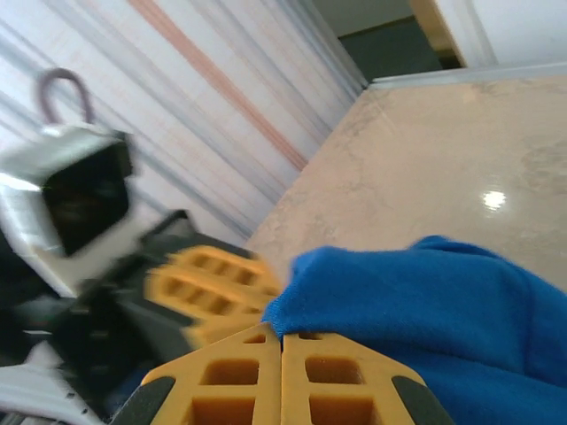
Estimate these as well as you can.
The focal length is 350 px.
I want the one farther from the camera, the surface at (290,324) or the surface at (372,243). the surface at (372,243)
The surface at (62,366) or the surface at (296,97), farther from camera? the surface at (296,97)
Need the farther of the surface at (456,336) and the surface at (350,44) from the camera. the surface at (350,44)
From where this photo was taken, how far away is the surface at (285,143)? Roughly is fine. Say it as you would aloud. thirty-four inches
